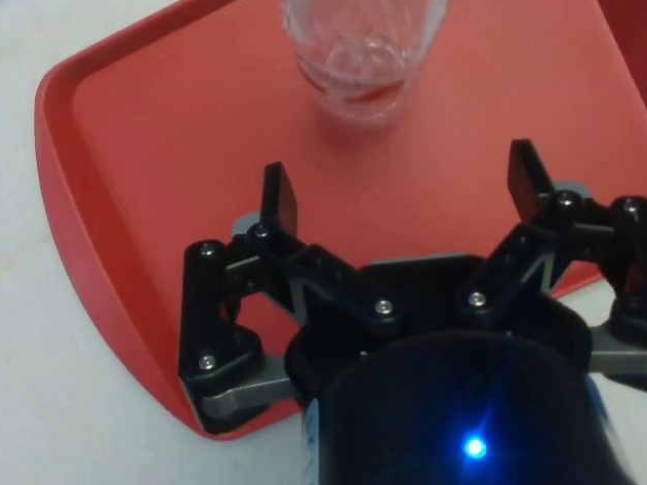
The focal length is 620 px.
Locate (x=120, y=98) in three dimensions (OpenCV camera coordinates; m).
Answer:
(-0.129, -0.091, 0.400)

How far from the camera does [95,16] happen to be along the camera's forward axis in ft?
1.313

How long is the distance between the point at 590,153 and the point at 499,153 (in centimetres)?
5.3

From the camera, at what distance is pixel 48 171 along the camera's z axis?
1.251 feet

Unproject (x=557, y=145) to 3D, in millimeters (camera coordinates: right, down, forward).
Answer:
(142, -59, 383)

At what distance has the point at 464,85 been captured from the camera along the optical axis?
1.267 ft

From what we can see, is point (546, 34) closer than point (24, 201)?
Yes

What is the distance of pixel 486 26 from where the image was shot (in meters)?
0.384

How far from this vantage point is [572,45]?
0.381 m

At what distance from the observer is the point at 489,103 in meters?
0.386

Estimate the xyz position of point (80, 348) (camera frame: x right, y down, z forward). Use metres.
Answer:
(-0.159, 0.069, 0.410)

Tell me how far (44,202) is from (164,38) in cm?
12.5

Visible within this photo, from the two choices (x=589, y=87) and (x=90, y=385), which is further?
(x=90, y=385)

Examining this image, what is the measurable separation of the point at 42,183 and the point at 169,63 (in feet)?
0.352

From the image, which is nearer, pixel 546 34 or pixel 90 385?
pixel 546 34

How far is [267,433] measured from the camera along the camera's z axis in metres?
0.404

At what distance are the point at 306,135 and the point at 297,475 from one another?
219mm

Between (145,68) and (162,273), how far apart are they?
13.0 cm

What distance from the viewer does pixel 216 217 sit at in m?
0.399

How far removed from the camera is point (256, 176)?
39.7 centimetres

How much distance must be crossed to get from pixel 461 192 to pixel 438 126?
4.3 centimetres
